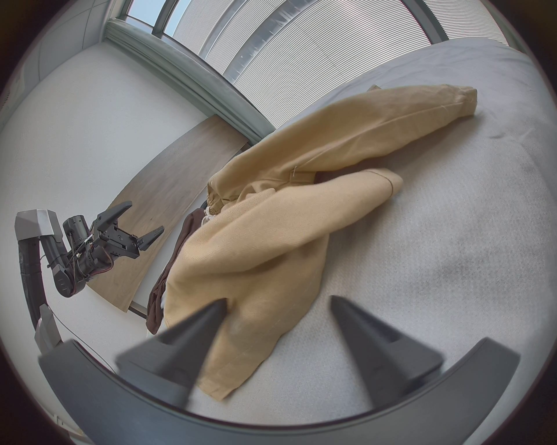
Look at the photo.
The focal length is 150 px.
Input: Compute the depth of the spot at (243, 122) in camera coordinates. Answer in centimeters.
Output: approx. 107.8 cm
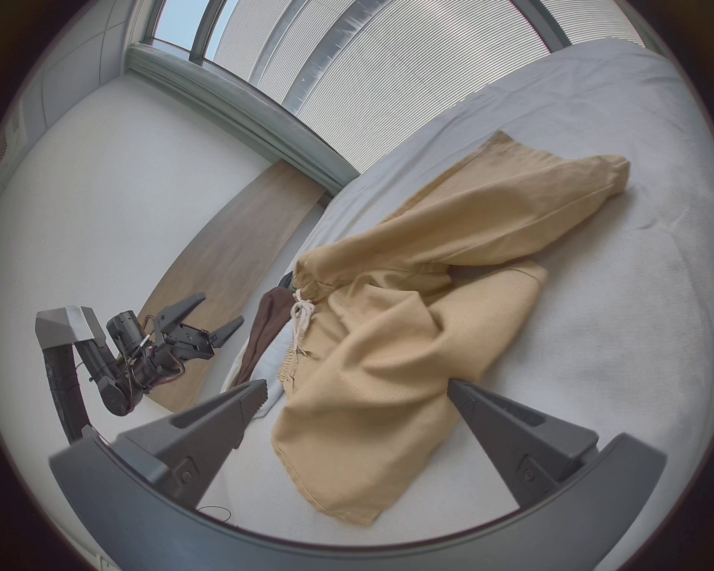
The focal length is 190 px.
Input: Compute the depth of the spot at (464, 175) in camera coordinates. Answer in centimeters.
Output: approx. 23.5 cm
